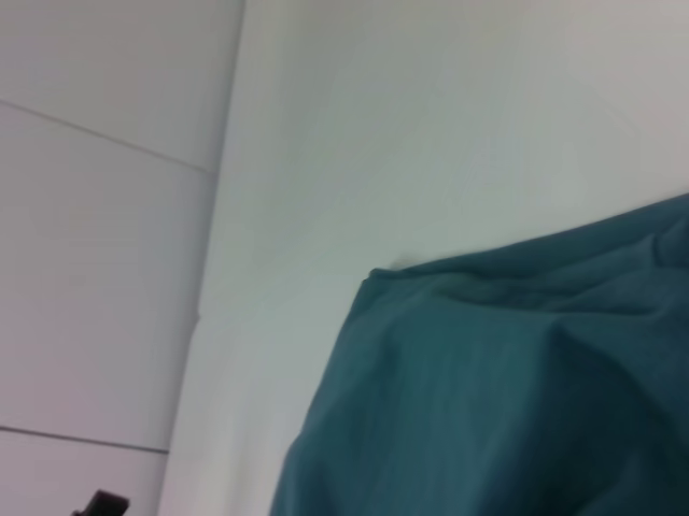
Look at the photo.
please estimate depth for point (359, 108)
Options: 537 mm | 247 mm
537 mm
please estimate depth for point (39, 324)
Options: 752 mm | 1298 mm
752 mm
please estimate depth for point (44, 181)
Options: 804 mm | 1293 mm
804 mm
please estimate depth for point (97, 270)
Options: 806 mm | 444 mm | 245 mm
806 mm
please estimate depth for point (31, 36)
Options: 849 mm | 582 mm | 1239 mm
849 mm
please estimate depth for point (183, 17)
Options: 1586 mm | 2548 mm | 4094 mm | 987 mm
987 mm
